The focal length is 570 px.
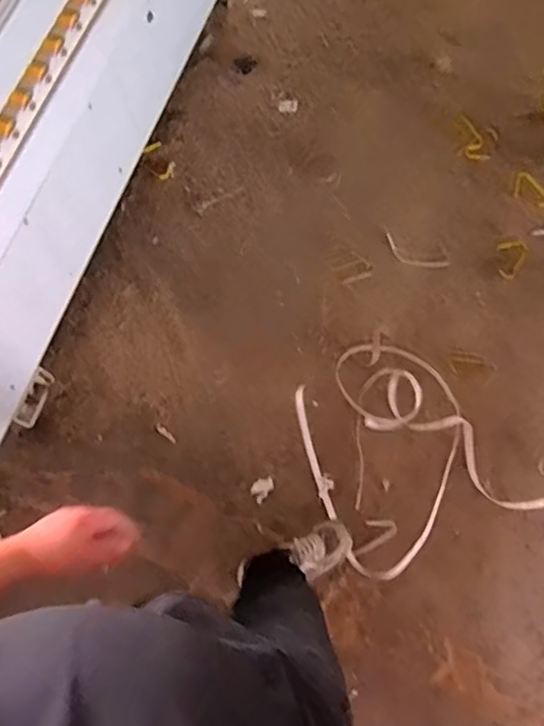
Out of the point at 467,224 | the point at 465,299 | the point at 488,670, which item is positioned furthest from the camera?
the point at 467,224

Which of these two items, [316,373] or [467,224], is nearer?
[316,373]

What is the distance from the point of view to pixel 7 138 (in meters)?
0.78

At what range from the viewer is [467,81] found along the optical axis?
1862 millimetres

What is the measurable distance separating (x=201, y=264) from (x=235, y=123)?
0.51 meters

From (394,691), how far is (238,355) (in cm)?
93.9

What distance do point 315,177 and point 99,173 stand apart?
67.1cm

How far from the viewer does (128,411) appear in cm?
158.1

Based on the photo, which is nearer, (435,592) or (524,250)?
(435,592)

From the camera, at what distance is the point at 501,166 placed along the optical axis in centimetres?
179.4

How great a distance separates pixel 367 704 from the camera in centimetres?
138.4

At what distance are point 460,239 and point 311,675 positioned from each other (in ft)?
4.57

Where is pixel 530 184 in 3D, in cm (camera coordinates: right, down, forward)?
(79.4, -54.8, 174.8)

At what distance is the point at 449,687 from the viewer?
1.38 m

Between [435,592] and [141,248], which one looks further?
[141,248]

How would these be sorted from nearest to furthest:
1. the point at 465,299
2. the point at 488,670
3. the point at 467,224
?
the point at 488,670 < the point at 465,299 < the point at 467,224

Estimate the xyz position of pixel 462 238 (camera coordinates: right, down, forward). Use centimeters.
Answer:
(56.8, -37.0, 169.8)

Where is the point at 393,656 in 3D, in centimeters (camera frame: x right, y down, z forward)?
(30.2, 72.6, 141.1)

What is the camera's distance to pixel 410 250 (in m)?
1.70

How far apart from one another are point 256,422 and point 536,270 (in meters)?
0.98

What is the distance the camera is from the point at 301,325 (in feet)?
5.28

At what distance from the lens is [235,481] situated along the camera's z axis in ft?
4.88

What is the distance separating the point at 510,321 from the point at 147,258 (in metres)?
1.09
